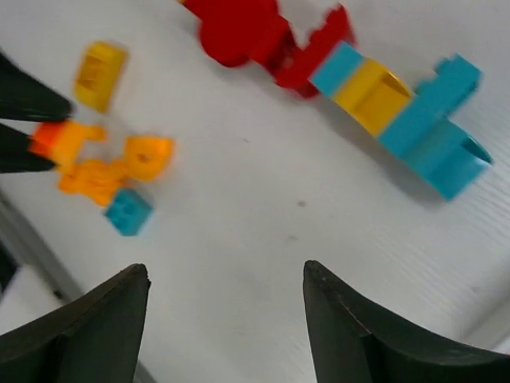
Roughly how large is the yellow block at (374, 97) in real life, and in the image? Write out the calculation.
Real span ≈ 3.5 cm
Opposite edges: (352, 76), (395, 116)
Apparent span = √((395 − 352)² + (116 − 76)²) = 59 px
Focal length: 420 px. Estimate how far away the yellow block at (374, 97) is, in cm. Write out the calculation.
Distance = focal length × real span / apparent span = 420 × 3.5 / 59 = 24.9 cm
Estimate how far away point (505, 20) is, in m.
0.261
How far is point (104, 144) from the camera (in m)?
0.400
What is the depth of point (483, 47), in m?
0.266
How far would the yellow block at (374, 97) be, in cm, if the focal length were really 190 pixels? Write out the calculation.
Distance = focal length × real span / apparent span = 190 × 3.5 / 59 = 11.3 cm
